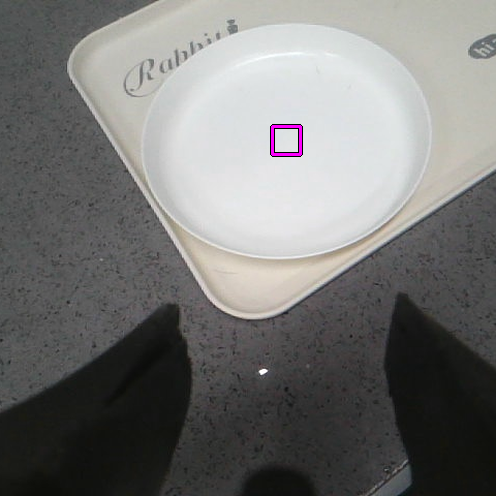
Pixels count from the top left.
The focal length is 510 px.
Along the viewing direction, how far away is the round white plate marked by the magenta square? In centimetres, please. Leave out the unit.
33.7
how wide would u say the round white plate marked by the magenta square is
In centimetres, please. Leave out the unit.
18.1
